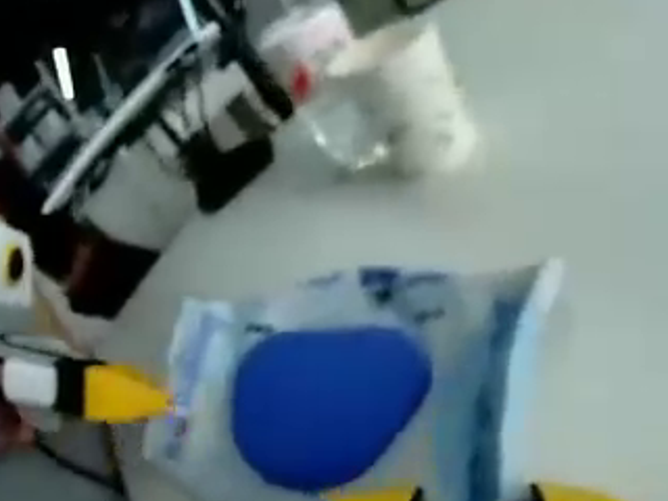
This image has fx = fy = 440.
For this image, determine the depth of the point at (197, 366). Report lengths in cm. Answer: Around 24.2 cm.
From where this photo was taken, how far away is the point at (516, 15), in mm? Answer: Roughly 389 mm from the viewpoint.
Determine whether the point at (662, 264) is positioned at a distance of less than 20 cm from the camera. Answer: Yep
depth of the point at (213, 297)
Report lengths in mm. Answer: It's 318 mm away.
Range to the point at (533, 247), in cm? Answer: Close to 17.3 cm.
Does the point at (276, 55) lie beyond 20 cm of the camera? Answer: Yep
